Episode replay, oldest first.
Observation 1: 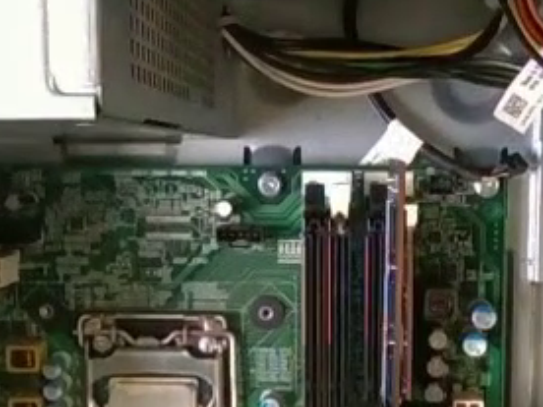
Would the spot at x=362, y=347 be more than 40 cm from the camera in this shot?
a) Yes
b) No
b
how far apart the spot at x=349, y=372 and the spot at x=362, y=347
1.0 cm
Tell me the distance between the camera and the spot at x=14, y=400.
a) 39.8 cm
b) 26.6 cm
b
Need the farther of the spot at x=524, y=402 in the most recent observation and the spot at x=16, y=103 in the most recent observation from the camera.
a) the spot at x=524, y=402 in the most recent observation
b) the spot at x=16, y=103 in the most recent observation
a
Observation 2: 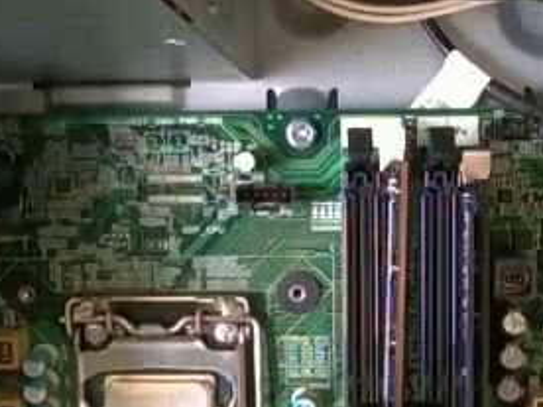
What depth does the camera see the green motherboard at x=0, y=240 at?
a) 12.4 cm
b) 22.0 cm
b
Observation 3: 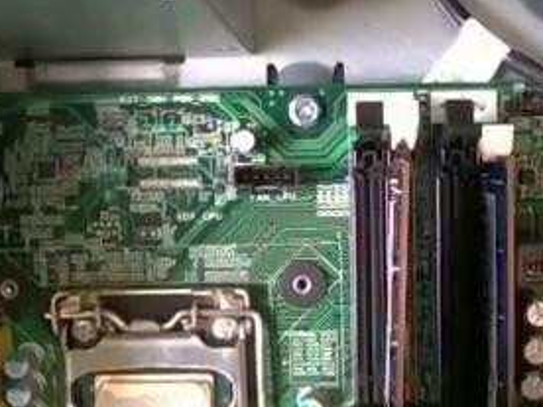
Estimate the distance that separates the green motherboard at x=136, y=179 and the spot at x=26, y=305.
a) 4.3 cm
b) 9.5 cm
a
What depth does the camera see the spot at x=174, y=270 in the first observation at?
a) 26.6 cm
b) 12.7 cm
a
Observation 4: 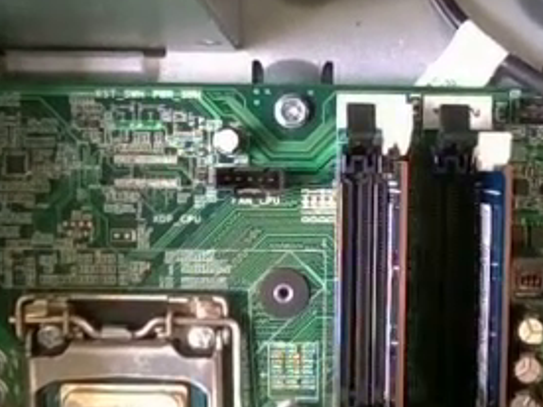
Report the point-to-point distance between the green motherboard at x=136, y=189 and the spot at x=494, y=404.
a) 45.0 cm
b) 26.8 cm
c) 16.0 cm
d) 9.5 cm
d
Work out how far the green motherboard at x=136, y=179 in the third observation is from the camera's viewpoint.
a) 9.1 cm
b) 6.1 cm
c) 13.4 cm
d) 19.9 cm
d
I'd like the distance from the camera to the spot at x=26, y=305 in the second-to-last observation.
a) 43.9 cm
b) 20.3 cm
b
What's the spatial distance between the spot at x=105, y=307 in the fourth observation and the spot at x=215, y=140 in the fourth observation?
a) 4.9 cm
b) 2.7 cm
a
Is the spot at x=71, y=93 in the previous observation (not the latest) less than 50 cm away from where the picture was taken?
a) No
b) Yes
b
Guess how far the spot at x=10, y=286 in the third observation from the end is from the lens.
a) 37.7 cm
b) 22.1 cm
b
